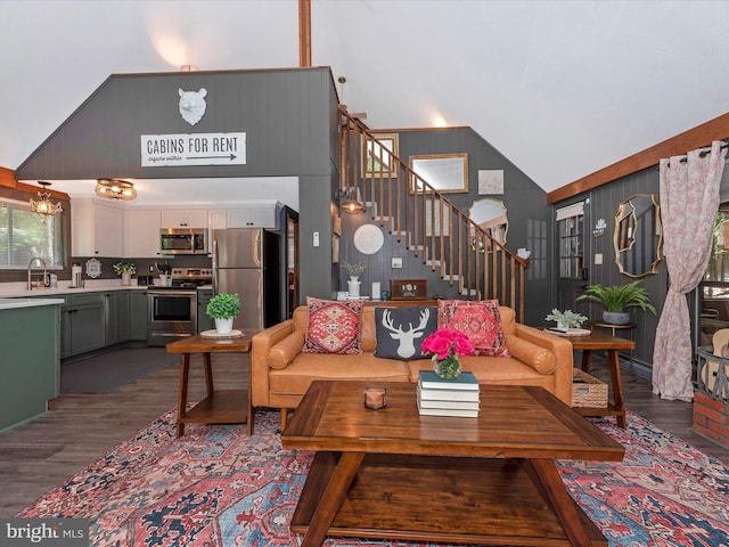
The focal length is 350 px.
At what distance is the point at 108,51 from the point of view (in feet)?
12.2

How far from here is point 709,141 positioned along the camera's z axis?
3.04 m

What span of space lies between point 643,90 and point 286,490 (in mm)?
4295

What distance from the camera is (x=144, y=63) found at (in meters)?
4.06

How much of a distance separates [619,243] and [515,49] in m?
2.63

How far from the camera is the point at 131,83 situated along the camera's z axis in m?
3.95

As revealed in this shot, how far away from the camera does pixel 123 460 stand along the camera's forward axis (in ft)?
7.21

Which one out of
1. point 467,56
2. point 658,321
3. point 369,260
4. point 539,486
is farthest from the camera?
point 369,260

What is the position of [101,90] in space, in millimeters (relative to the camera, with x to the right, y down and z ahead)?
(-2933, -2042, 3965)

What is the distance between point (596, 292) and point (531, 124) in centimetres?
238

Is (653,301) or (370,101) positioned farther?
(370,101)

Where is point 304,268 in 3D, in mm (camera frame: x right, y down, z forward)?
(-659, -56, 3910)

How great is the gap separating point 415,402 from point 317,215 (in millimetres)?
2589

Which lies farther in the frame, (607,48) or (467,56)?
(467,56)

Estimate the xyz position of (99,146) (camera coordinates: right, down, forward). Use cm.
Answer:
(-300, -144, 402)

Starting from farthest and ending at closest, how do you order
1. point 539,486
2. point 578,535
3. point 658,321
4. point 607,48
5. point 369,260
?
1. point 369,260
2. point 658,321
3. point 607,48
4. point 539,486
5. point 578,535

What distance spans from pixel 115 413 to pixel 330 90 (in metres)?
3.72

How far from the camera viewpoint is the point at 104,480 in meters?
1.99

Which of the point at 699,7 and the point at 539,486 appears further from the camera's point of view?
the point at 699,7

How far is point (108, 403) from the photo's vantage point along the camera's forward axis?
3.14 m

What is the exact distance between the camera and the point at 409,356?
108 inches

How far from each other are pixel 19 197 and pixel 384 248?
496cm

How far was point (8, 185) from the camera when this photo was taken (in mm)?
4141
